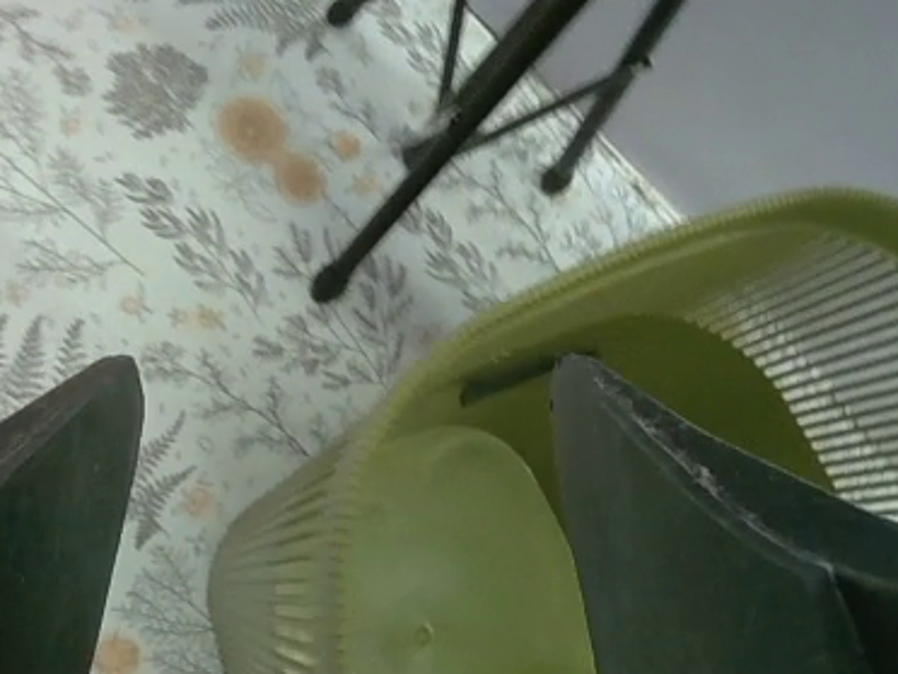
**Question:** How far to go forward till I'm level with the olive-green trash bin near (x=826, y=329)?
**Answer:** 11.4 cm

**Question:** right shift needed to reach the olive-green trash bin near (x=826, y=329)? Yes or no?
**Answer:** yes

